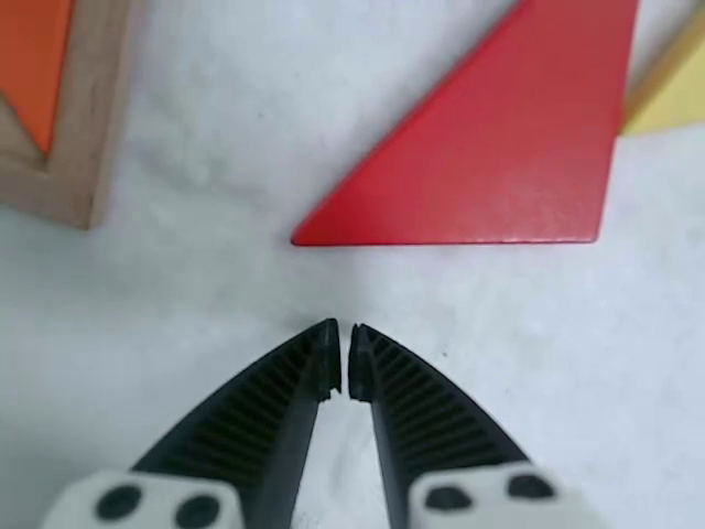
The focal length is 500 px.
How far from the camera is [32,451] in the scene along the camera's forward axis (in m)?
0.137

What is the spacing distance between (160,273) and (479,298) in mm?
78

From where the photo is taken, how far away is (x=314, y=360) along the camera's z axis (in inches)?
4.35

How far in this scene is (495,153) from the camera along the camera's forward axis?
0.354ft

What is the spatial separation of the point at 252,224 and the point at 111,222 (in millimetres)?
32

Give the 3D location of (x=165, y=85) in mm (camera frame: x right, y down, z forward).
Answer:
(-42, -38, 105)

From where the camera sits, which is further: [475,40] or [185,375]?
[185,375]

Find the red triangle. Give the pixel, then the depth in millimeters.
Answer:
[518,154], 108 millimeters

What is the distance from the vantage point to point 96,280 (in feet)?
0.394

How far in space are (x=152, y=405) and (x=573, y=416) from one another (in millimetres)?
115

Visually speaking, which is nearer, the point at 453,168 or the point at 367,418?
the point at 453,168

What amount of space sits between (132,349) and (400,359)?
6.9 centimetres

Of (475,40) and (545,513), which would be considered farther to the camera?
(475,40)

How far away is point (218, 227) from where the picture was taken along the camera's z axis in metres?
0.116

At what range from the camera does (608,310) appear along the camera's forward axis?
0.416ft

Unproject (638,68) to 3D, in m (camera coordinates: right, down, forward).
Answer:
(0.058, -0.042, 0.106)

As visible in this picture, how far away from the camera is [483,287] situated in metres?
0.124

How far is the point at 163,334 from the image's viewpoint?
12.6 centimetres
